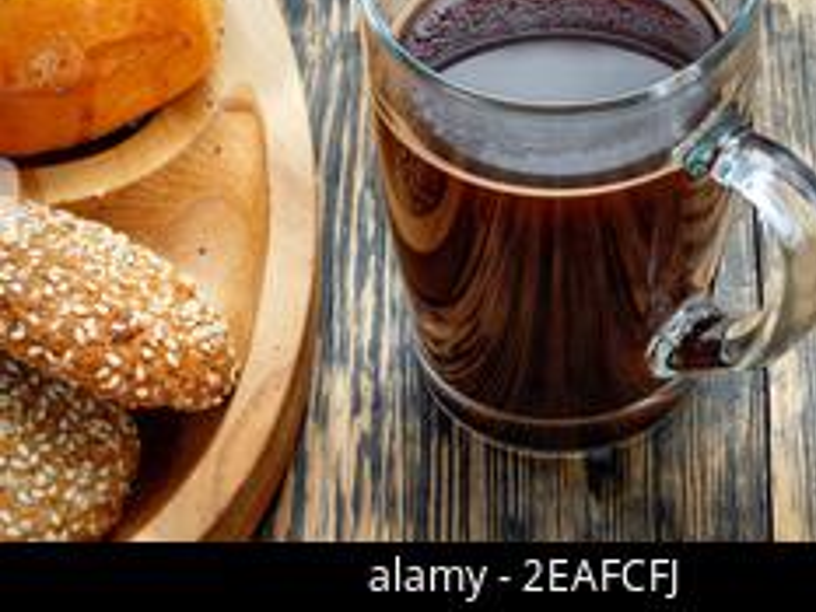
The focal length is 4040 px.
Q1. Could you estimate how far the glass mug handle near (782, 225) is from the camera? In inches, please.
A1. 30

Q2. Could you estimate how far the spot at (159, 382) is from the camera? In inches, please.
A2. 31

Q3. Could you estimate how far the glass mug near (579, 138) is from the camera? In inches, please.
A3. 30

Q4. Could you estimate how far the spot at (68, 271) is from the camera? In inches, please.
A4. 31

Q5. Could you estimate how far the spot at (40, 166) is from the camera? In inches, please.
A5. 33

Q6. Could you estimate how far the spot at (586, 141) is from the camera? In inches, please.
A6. 30

